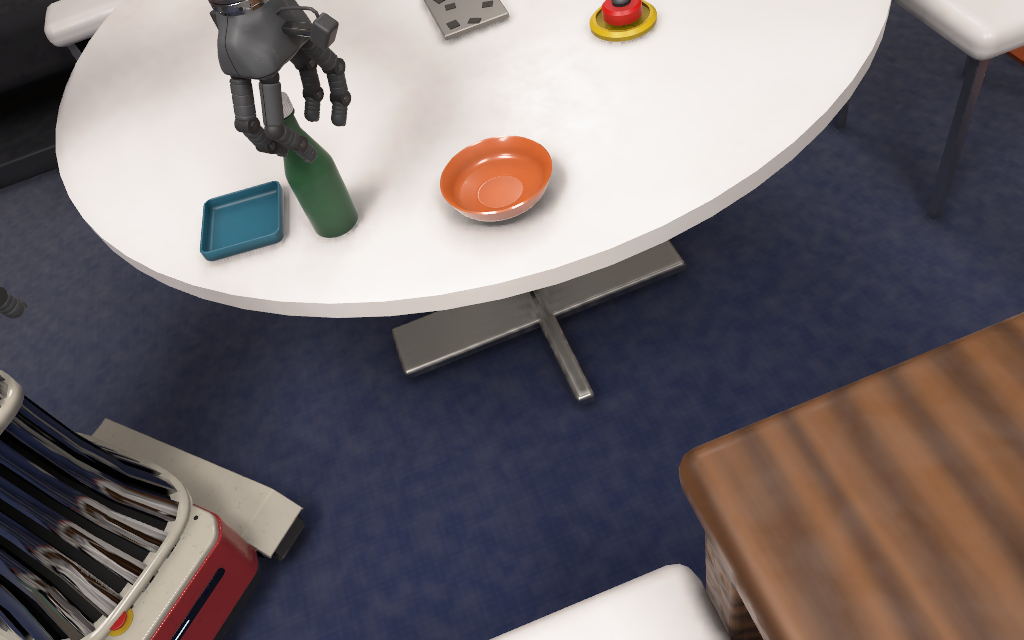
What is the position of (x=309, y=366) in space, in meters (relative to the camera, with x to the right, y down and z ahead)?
(-0.463, 0.106, 1.846)

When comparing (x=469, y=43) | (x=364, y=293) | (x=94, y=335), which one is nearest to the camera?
(x=364, y=293)

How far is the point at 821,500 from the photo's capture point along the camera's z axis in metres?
0.647

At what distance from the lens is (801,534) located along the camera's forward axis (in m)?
0.633

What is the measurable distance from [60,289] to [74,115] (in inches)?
44.06

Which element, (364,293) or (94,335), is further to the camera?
(94,335)

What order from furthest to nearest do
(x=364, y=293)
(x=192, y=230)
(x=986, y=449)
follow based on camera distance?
(x=192, y=230) > (x=364, y=293) > (x=986, y=449)

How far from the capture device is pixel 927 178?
6.022ft

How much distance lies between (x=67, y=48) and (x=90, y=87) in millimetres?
1200

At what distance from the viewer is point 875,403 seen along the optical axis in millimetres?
689

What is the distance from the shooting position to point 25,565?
120.1cm

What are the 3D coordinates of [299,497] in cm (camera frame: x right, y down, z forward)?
(-43.1, 36.0, 163.5)

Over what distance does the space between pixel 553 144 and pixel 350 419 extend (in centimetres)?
95.1

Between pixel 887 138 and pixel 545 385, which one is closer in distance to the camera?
pixel 545 385

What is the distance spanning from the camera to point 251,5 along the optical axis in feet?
2.320

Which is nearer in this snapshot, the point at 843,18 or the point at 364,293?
the point at 364,293

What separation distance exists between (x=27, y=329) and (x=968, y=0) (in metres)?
2.269

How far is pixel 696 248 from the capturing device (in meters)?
1.840

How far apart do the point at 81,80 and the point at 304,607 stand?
98.7 cm

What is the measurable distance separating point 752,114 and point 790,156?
6.7 cm

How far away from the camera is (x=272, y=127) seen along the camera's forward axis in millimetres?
767

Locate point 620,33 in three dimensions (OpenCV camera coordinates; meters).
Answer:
(0.145, -0.382, 1.075)

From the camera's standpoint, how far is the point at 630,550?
143.5cm
